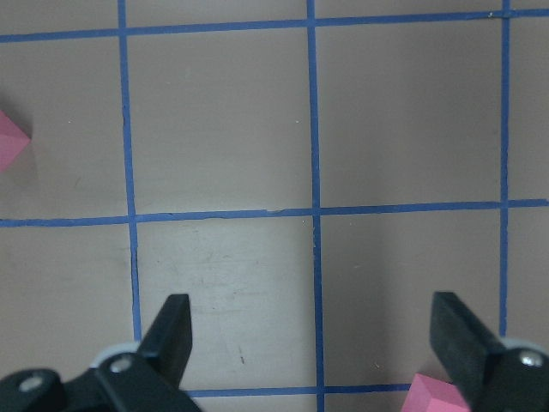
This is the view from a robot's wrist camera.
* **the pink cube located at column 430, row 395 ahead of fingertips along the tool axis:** 27.3 cm
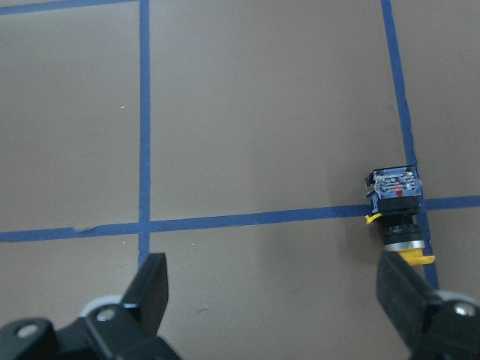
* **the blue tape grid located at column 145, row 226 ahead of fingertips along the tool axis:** 14.4 cm
